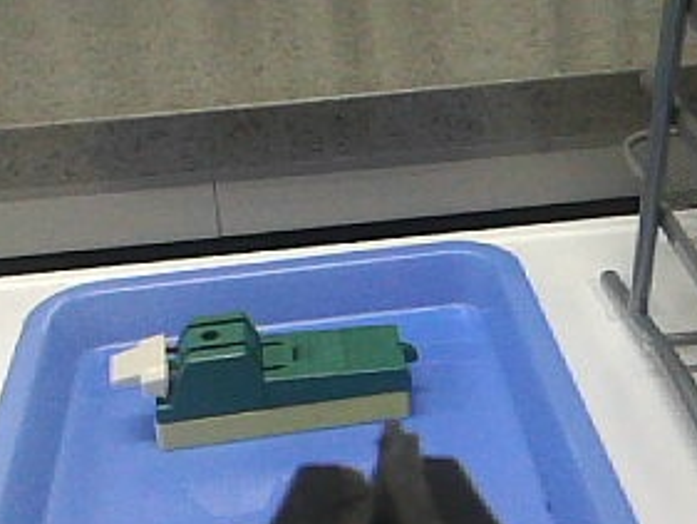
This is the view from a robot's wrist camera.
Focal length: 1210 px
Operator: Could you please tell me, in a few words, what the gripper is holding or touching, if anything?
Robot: Nothing, as far as can be seen.
Operator: Say the depth of the point at (6, 88). A rough figure will do.
Robot: Around 763 mm.
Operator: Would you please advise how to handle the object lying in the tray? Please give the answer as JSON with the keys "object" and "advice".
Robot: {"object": "green and cream block-like item with a white end piece", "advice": "Grip it gently across the sides of its main body, avoid pulling on the white end piece, and lift it straight up clear of the tray's rim."}
Operator: When you look at this picture and think about how far things are from the camera, which would you say is nearer, the green block located at (286, 376) or the spot located at (78, 45)?
Robot: The nearer one is the green block.
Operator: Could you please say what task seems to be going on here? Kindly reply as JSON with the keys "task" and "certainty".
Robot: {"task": "possibly approaching an object in a tray to pick it up", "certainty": "moderate"}
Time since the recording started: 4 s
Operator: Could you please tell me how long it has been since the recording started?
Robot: 4 s
